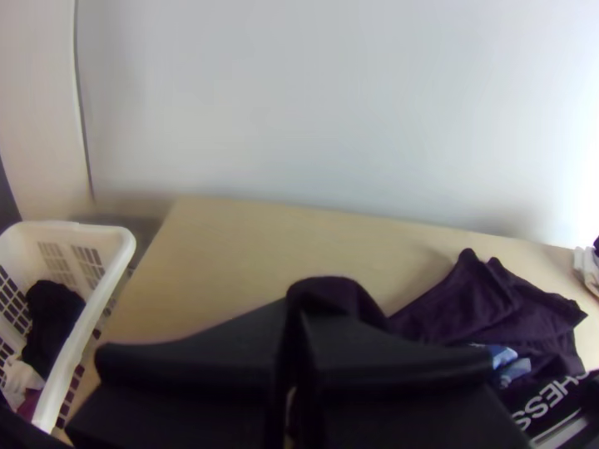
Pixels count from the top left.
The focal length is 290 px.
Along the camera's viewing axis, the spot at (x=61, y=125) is 57 centimeters out.
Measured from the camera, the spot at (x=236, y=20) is 43 centimeters away.
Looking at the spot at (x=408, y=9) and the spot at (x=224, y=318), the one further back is the spot at (x=408, y=9).
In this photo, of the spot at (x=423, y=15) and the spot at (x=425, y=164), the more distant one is the spot at (x=425, y=164).
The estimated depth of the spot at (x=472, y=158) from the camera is 59 centimeters.
